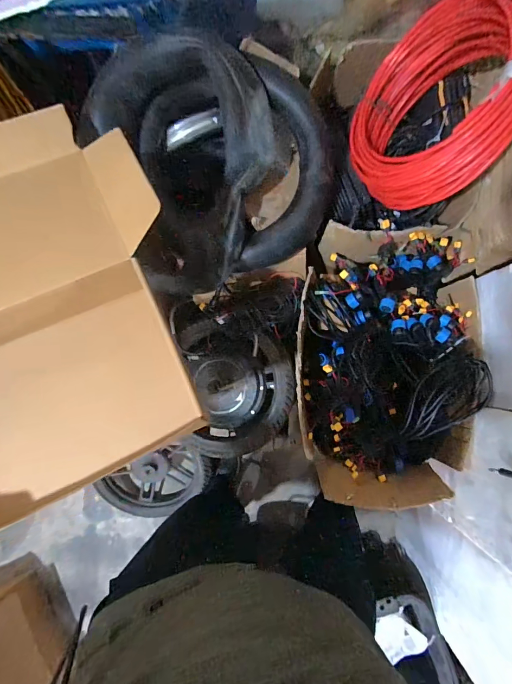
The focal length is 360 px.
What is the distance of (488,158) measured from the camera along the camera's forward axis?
2.057 ft

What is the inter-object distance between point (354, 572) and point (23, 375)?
3.500 ft

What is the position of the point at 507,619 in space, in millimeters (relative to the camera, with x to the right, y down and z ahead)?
(465, 511, 639)

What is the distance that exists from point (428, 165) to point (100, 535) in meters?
1.40

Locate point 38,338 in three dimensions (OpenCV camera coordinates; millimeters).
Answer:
(-376, -5, 650)

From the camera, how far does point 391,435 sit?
846mm

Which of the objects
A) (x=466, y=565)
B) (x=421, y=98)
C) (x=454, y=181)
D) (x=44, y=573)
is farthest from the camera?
(x=44, y=573)

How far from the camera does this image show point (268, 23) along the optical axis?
89.4cm

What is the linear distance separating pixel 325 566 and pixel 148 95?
1337mm

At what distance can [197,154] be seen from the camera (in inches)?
32.51

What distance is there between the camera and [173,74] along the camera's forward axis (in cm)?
72.1

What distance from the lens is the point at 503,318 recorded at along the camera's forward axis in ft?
2.25

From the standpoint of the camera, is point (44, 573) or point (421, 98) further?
point (44, 573)

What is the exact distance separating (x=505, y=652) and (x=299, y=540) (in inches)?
24.78

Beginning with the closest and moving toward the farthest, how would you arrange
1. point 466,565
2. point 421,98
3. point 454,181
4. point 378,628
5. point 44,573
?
point 454,181 < point 466,565 < point 421,98 < point 378,628 < point 44,573

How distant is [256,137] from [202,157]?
147 millimetres

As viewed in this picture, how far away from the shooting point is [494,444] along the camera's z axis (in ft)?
2.21

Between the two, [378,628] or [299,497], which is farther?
[299,497]

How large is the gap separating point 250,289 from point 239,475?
2.062 ft

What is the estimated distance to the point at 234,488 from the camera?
3.857ft

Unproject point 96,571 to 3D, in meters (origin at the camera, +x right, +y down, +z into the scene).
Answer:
(-0.526, 0.762, 1.219)

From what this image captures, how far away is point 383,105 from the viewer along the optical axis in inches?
32.69

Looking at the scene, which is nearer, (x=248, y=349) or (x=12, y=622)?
(x=248, y=349)
